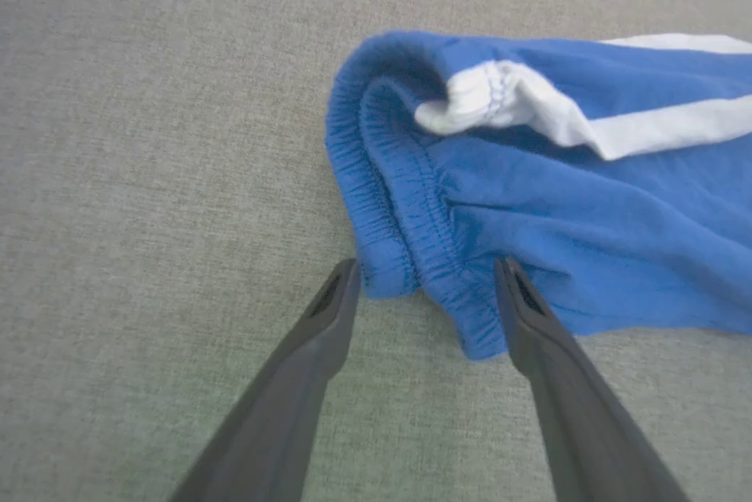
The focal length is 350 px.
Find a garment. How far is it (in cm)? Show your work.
Location: (648, 161)
Opposite edges: (598, 42), (598, 330)
Apparent size = 330 − 42 = 288 px
Physical size ≈ 11.9 cm
Depth = focal length × physical size ÷ apparent size = 350 × 11.9 ÷ 288 = 14.5 cm
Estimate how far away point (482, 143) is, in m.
0.12
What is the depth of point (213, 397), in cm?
11.6
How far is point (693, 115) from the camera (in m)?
0.14
